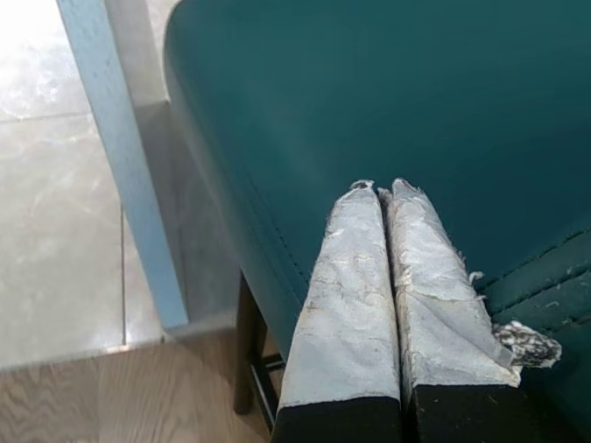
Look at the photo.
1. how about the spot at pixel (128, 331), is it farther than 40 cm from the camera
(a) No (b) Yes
(b)
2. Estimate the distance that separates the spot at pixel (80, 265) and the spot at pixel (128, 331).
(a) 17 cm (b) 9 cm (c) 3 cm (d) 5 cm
(a)
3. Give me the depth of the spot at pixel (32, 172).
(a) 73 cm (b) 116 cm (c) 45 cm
(b)
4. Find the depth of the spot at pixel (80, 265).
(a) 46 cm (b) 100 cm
(b)
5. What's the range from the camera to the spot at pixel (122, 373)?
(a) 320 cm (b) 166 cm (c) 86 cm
(c)
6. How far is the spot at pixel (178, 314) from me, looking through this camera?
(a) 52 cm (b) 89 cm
(b)
